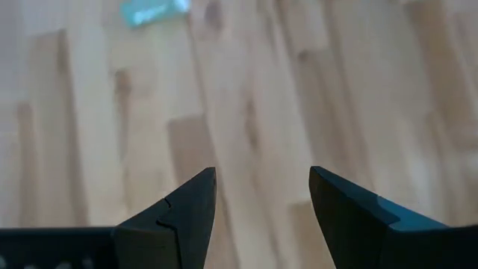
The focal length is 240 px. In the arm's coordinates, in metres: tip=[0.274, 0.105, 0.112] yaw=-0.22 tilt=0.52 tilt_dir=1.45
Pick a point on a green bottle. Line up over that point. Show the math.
Green bottle: pixel (153, 11)
Where the gripper would land: (262, 175)
Offset right in the image ≈ -0.106 m
Offset up in the image ≈ 0.160 m
Image right, in the arm's axes = (cos(yaw), sin(yaw)) = (cos(-0.22), sin(-0.22)) = (0.976, -0.218)
Image up, in the arm's axes = (-sin(yaw), cos(yaw)) = (0.218, 0.976)
Move = offset right × image right + offset up × image up = -0.106 × (0.976, -0.218) + 0.160 × (0.218, 0.976) = (-0.069, 0.179) m
Goal = tip + move = (0.274, 0.105) + (-0.069, 0.179) = (0.205, 0.284) m
Length of the move = √((-0.069)² + 0.179²) = 0.192 m
Lined up already (within 0.02 m)? 0.192 ≥ 0.02, so no
